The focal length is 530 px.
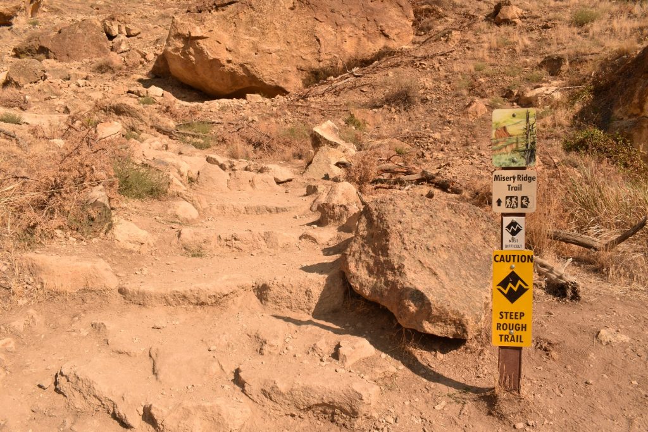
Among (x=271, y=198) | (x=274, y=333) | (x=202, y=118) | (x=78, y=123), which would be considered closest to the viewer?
(x=274, y=333)

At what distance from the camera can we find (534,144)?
2.71 metres

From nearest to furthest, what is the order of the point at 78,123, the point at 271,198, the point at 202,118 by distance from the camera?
the point at 271,198 → the point at 78,123 → the point at 202,118

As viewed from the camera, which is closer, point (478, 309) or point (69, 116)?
point (478, 309)

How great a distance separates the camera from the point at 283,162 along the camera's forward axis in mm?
7941

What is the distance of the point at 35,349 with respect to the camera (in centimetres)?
336

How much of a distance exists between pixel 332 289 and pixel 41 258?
2.11 meters

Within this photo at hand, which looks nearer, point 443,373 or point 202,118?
point 443,373

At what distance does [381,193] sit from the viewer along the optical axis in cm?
595

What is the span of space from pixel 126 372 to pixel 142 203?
2.33m

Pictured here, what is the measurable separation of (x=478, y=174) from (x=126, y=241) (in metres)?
4.23

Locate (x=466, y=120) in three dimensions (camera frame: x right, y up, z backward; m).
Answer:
(2.35, 1.58, -8.69)

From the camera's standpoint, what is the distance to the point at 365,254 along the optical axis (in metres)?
3.53

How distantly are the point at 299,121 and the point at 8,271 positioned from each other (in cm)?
630

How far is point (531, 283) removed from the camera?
2.79 meters

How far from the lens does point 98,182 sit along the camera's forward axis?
466 cm

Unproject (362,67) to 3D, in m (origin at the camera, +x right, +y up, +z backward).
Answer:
(0.83, 3.17, -11.25)

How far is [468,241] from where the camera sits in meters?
3.64

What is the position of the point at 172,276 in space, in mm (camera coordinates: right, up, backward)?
(-1136, -455, -3939)

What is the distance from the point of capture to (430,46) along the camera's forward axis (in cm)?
1153

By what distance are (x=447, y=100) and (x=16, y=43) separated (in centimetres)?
1134

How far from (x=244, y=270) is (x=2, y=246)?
1797mm

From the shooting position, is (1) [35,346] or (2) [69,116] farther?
(2) [69,116]
